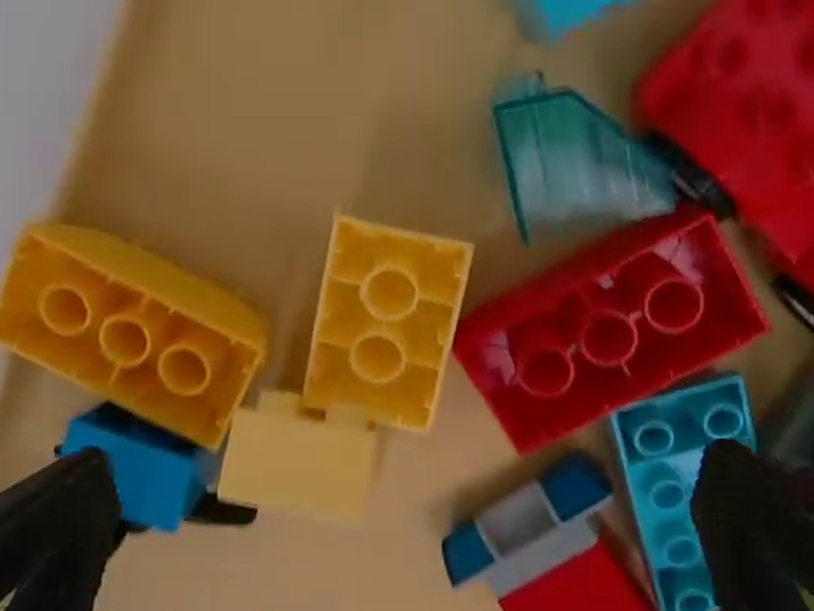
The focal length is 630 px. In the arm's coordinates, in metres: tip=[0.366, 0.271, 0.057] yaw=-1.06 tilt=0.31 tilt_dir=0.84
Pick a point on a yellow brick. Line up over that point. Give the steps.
Yellow brick: pixel (387, 326)
Spot straight below the gripper: (431, 349)
Error right in the image ≈ -0.011 m
Error up in the image ≈ 0.006 m
Image right, in the arm's axes = (cos(yaw), sin(yaw)) = (cos(-1.06), sin(-1.06)) = (0.489, -0.872)
Image up, in the arm's axes = (-sin(yaw), cos(yaw)) = (0.872, 0.489)
Move = error right * image right + error up * image up = -0.011 * (0.489, -0.872) + 0.006 * (0.872, 0.489) = (0.000, 0.013) m
Goal = tip + move = (0.366, 0.271) + (0.000, 0.013) = (0.366, 0.284) m
Length of the move = sqrt(0.000^2 + 0.013^2) = 0.013 m
Lined up before the move (within 0.02 m)? 0.013 < 0.02, so yes
